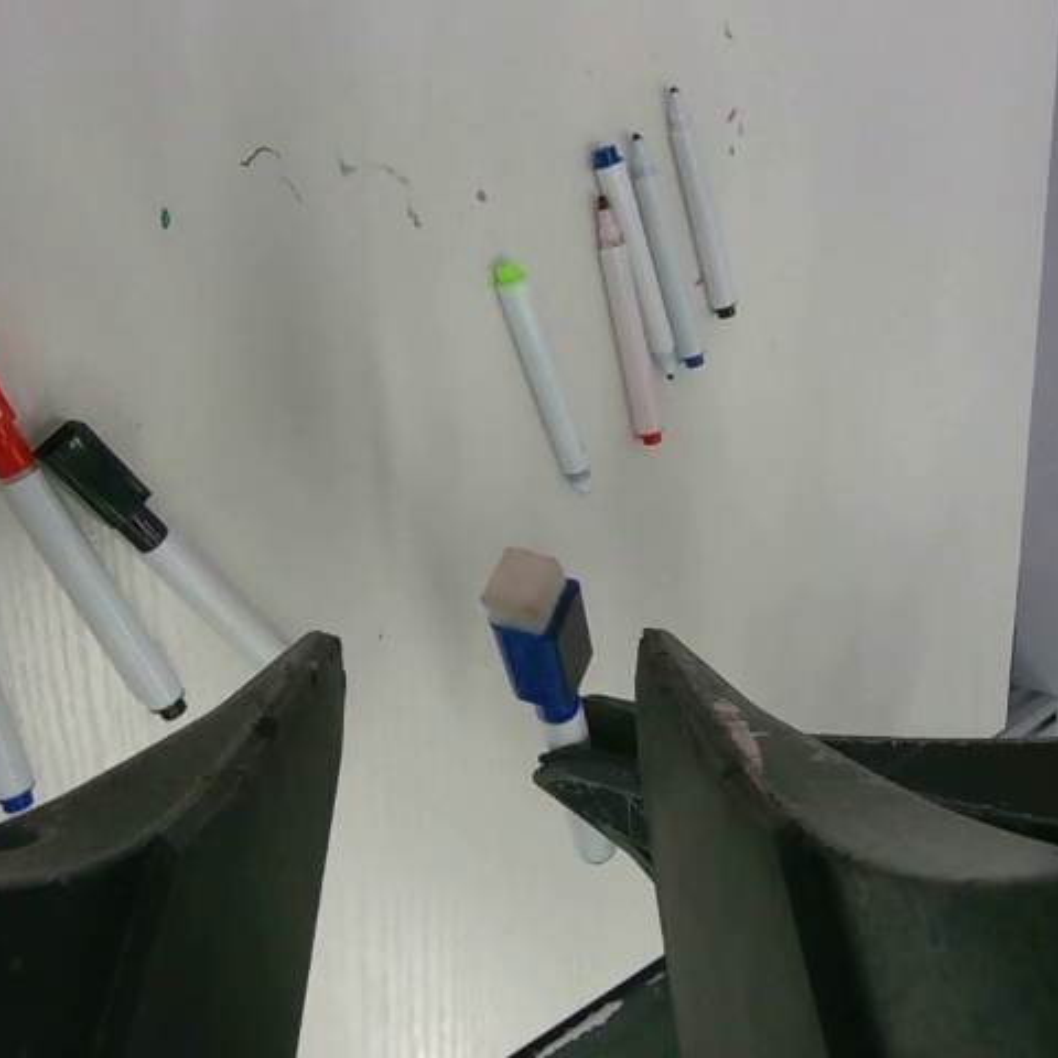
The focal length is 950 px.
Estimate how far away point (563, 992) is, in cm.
36.3
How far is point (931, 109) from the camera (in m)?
0.454
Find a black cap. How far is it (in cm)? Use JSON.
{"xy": [91, 472], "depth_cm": 21.4}
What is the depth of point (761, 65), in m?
0.366
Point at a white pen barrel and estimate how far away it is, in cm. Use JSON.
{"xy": [111, 618], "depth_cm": 22.7}
